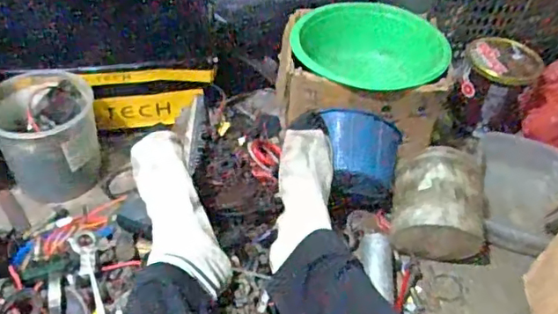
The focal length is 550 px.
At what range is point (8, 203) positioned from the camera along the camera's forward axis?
93.3cm

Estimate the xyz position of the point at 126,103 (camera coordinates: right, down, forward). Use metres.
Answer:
(-0.285, -0.100, 1.024)

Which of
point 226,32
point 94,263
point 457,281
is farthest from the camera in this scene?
point 226,32

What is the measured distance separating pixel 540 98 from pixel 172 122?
726 millimetres

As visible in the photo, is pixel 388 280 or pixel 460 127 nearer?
pixel 388 280

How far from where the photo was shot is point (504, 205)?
1.00 metres

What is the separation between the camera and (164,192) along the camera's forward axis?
0.75 metres

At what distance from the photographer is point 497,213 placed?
3.285 feet

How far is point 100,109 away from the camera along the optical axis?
1010 mm

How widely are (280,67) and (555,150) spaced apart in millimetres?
553

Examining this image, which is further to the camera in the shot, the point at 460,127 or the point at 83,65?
the point at 460,127

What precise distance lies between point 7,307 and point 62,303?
2.90 inches

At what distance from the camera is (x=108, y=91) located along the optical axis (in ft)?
3.30

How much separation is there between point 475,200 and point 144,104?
0.61 metres

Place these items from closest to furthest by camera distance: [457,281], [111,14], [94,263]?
[94,263]
[457,281]
[111,14]

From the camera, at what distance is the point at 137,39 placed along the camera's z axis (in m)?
0.98

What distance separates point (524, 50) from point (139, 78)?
2.469 feet

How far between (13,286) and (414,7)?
2.812 ft

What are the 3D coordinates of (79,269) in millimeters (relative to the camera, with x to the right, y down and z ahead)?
(-286, 161, 793)

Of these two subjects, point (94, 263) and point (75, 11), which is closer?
point (94, 263)

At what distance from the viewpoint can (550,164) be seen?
1.03 meters

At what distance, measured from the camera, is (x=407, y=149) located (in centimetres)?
91.2

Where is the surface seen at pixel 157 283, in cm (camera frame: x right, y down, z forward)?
(-14.3, 15.0, 65.5)
